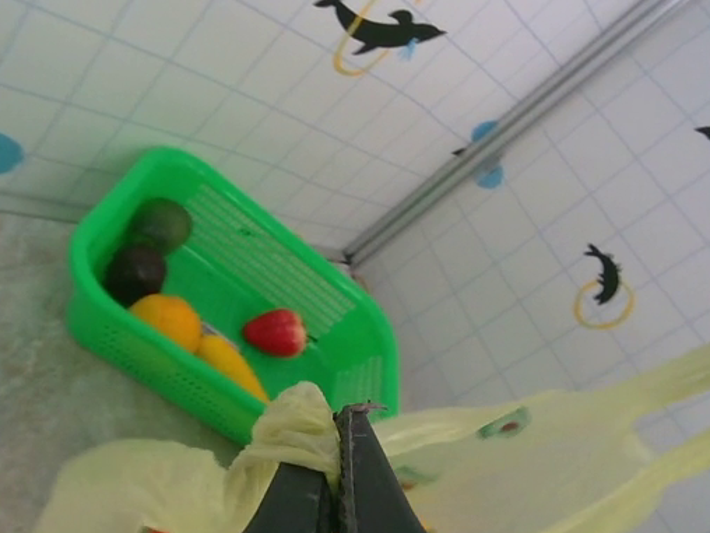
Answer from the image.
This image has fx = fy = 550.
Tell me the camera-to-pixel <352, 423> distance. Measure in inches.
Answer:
3.3 inches
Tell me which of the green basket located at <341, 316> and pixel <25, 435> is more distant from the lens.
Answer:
The green basket located at <341, 316>
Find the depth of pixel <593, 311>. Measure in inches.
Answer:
30.7 inches
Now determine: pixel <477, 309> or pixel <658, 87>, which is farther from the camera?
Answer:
Pixel <477, 309>
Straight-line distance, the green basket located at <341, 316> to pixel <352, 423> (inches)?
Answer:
24.7 inches
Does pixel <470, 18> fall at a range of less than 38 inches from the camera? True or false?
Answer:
True
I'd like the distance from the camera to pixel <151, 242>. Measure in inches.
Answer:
22.2 inches
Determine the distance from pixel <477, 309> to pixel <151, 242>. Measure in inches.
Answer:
20.6 inches
